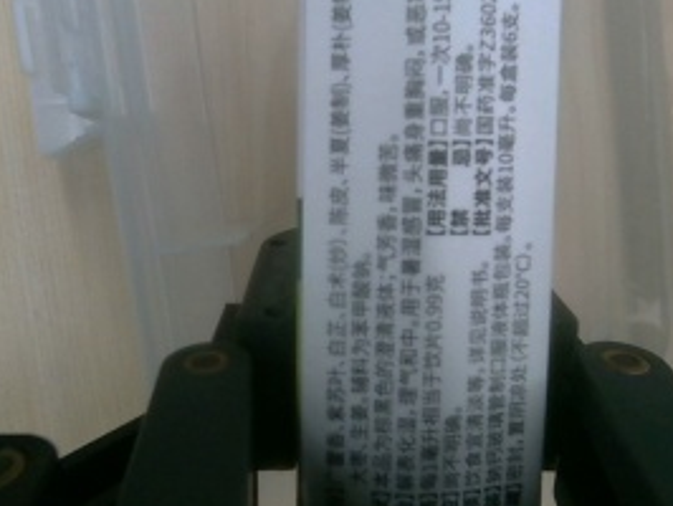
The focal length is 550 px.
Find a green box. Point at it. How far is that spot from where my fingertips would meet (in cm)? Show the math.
Where the fingertips would meet: pixel (374, 267), depth ≈ 11.2 cm
Green box: pixel (428, 185), depth ≈ 6.5 cm
Ahead = object depth − fingertip depth = 6.5 − 11.2 = -4.7 cm
Right of the fingertips ≈ 0.3 cm
Down from the fingertips ≈ -1.2 cm
Total distance = √(ahead² + right² + down²) = √((-4.7)² + 0.3² + (-1.2)²) = 4.9 cm
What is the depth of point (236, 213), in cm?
21.5
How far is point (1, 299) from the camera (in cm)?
21.1
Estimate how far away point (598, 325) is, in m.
0.233
